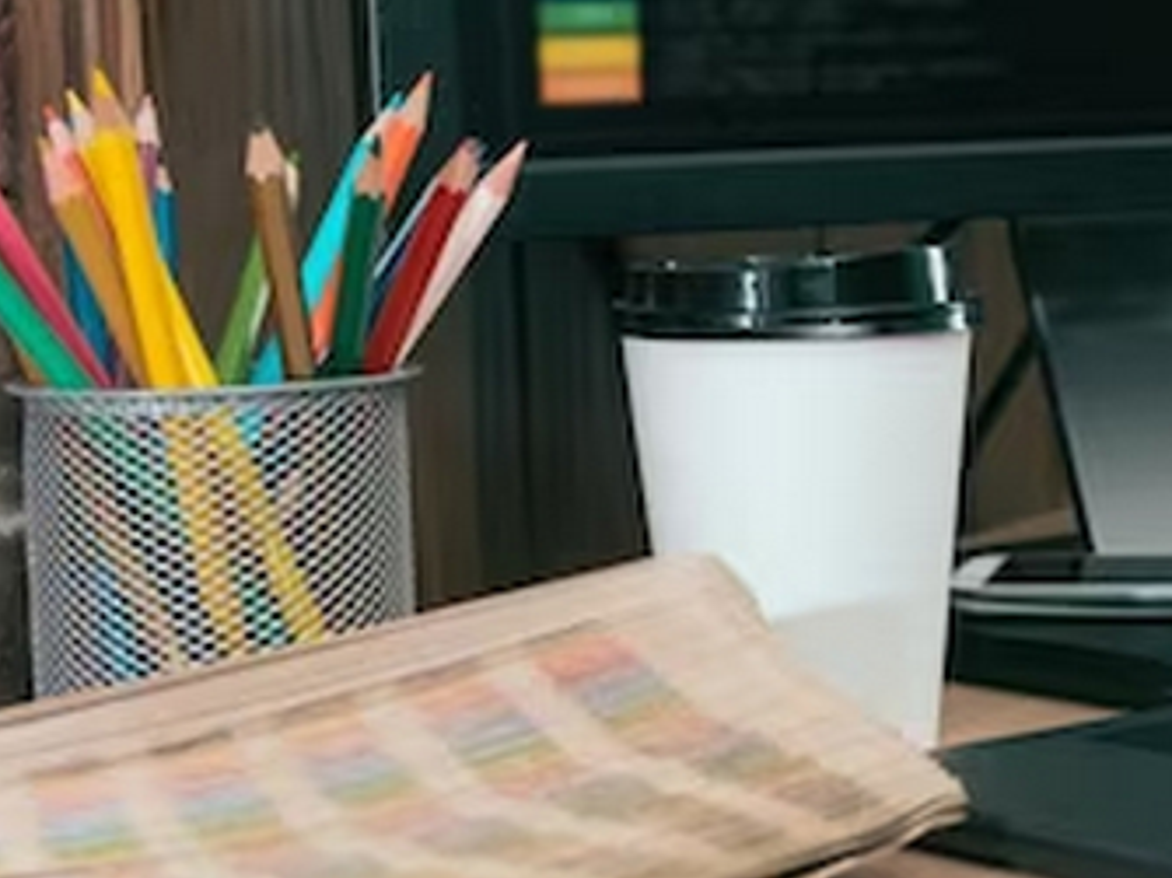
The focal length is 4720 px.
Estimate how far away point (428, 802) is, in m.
1.04
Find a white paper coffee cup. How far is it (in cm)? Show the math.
Location: (813, 452)
Edges: (736, 260), (925, 743)
Size in pixels = sqrt((925 - 736)^2 + (743 - 260)^2) = 519 px
Real size ≈ 12.8 cm
Distance from the camera = focal length * real size / size in pixels = 4720 * 12.8 / 519 = 116.4 cm
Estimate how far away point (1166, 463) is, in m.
1.38
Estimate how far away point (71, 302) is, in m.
1.15
